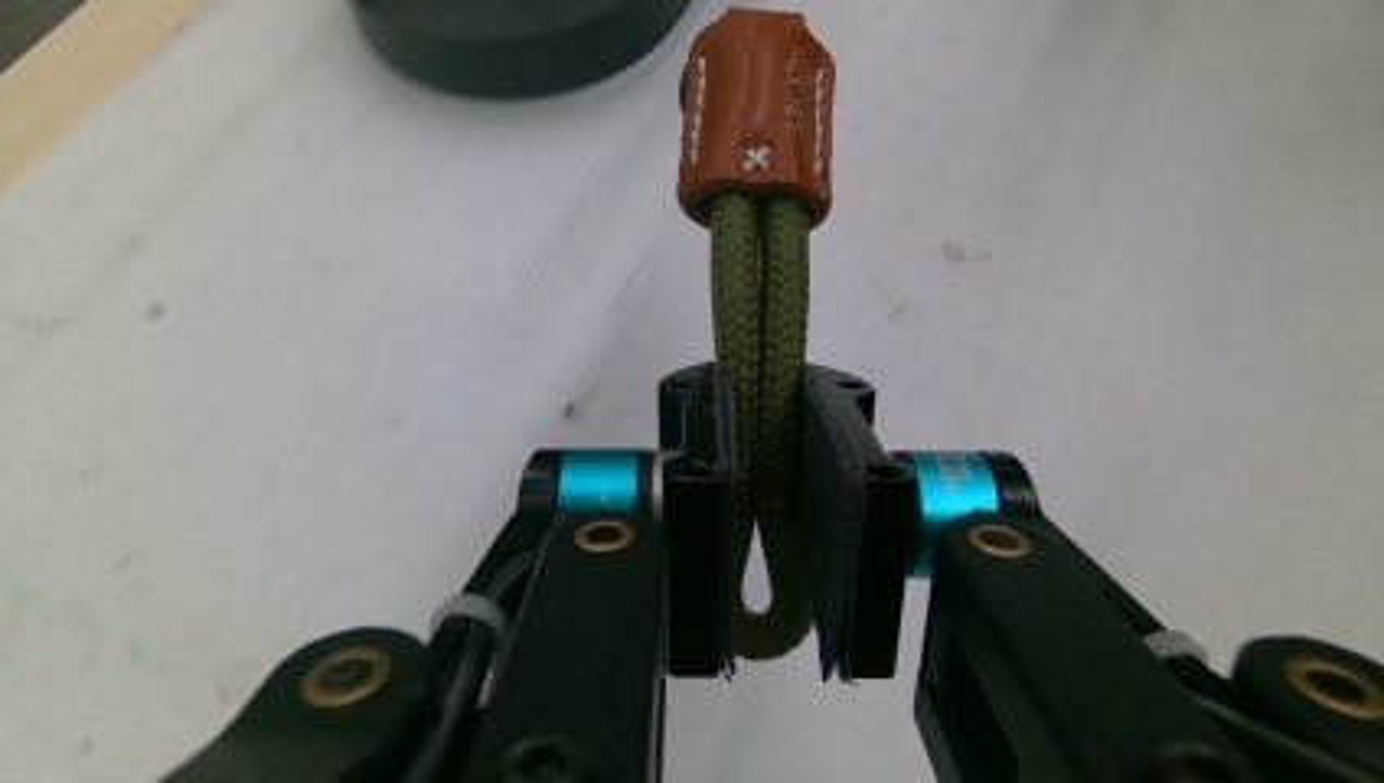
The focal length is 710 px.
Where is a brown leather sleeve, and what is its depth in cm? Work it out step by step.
Pixel: (762, 73)
Edge pixels: (685, 116), (832, 120)
Apparent size = √((832 − 685)² + (120 − 116)²) = 147 px
True size ≈ 2.0 cm
Depth = focal length × true size ÷ apparent size = 710 × 2.0 ÷ 147 = 9.7 cm
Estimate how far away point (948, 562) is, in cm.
6.7
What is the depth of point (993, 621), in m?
0.057
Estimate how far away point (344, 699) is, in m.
0.050
